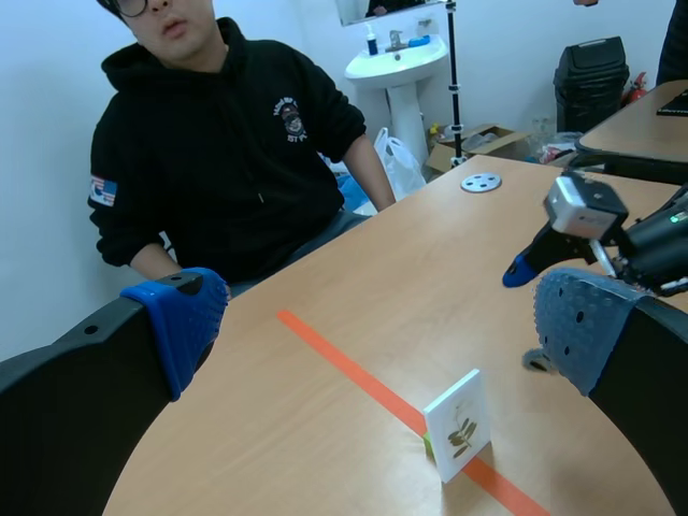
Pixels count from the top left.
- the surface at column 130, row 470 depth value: 449 mm
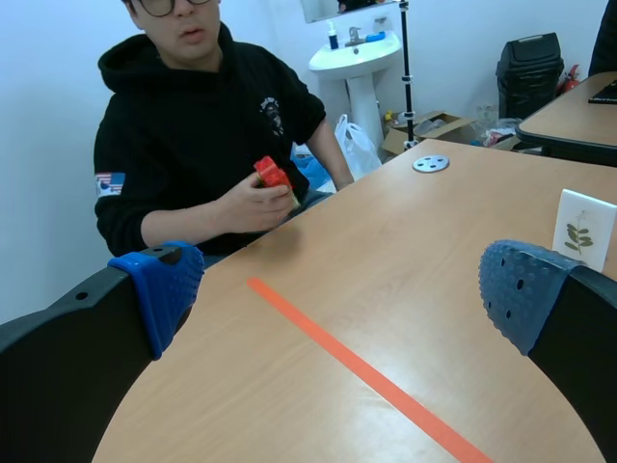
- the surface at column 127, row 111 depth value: 747 mm
